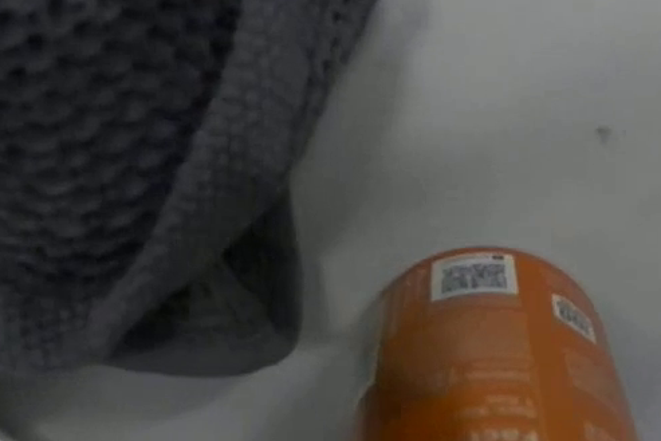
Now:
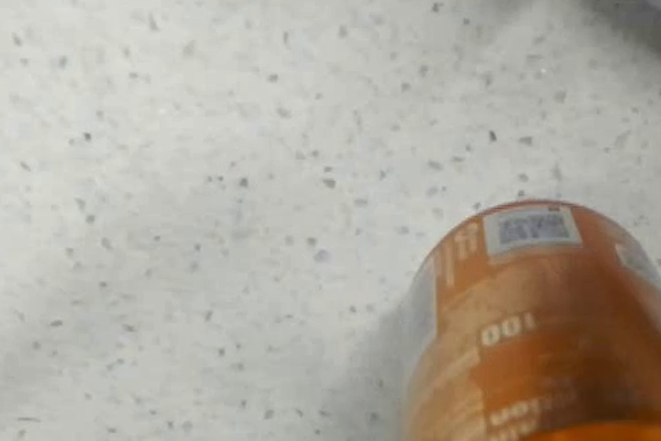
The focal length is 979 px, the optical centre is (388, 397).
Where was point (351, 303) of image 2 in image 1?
out of view
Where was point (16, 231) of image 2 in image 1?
out of view
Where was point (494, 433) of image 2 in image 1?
moved
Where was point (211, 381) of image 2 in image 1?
out of view
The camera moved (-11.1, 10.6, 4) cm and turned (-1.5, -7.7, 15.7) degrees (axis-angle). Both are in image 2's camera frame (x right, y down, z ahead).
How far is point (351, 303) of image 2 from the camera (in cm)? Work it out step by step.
Match in image 1: out of view, so can't triangulate
Depth by eye ~ 26.0 cm
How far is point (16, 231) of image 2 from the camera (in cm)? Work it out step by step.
Match in image 1: out of view, so can't triangulate
Depth by eye ~ 25.4 cm
